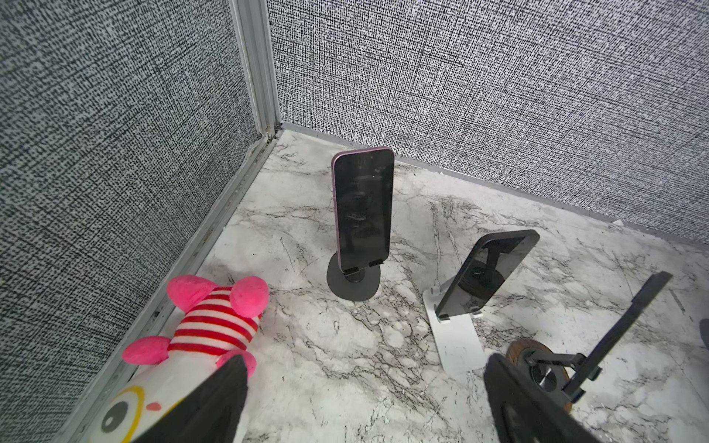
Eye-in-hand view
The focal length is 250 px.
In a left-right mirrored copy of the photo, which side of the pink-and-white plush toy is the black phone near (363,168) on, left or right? left
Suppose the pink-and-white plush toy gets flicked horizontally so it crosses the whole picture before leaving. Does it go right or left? right
